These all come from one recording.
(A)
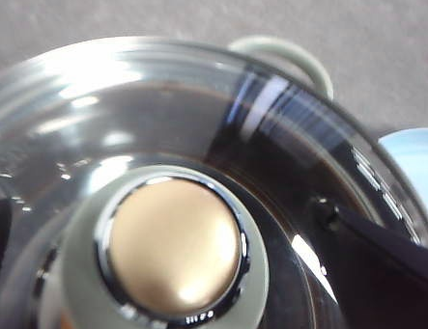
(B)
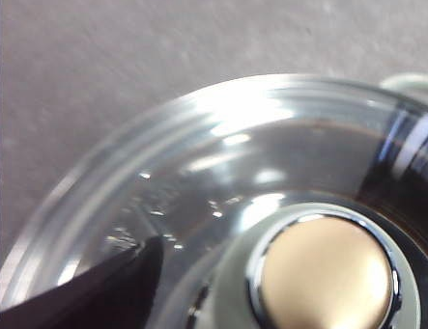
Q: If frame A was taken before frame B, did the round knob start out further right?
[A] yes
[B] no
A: B
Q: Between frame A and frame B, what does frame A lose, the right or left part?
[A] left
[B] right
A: A
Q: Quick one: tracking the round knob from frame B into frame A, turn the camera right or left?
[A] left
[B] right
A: A
